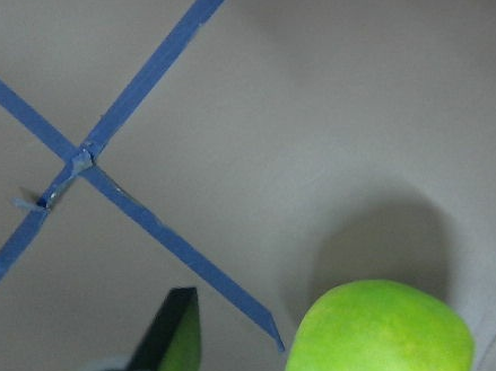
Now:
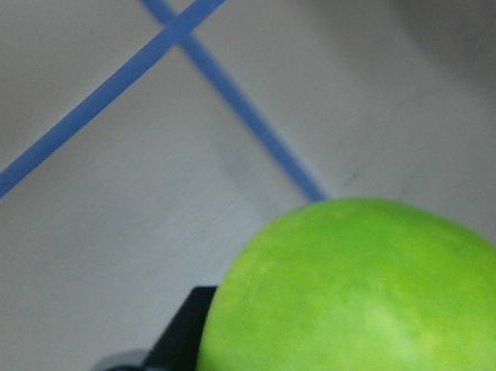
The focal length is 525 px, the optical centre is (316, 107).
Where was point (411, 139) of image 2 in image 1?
out of view
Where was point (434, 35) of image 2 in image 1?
out of view
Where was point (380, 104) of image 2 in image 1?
out of view
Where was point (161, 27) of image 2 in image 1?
out of view
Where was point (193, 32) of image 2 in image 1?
out of view
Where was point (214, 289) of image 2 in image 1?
on the gripper
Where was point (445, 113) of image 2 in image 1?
out of view
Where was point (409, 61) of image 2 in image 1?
out of view
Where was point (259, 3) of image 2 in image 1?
out of view
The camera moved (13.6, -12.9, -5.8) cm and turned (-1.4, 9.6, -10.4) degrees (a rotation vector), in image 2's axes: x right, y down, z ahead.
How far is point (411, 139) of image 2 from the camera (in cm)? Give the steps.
In image 1: out of view, so can't triangulate
Estimated depth ≈ 28.5 cm
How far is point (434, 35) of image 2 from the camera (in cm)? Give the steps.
In image 1: out of view, so can't triangulate
Estimated depth ≈ 27.4 cm
